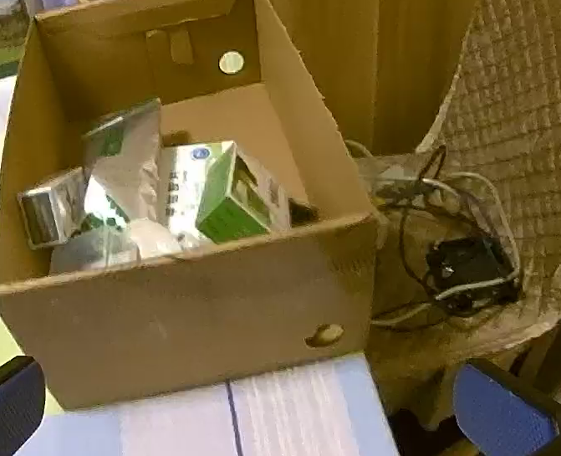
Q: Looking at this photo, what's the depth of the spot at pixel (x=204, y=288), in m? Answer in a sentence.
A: From the lens, the spot at pixel (x=204, y=288) is about 0.338 metres away.
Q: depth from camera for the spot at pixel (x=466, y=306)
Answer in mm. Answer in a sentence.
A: From the viewpoint of this photo, the spot at pixel (x=466, y=306) is 847 millimetres away.
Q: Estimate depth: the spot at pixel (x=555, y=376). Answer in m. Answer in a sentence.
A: Seen from the camera, the spot at pixel (x=555, y=376) lies at a depth of 1.055 metres.
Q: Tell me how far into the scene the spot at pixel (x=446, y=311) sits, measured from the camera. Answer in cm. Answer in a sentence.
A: The spot at pixel (x=446, y=311) is at a depth of 84.7 centimetres.
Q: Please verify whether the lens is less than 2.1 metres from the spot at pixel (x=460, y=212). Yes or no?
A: yes
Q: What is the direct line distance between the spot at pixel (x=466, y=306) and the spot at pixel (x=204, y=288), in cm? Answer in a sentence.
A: Taking depth into account, the spot at pixel (x=466, y=306) and the spot at pixel (x=204, y=288) are 59.7 centimetres apart.
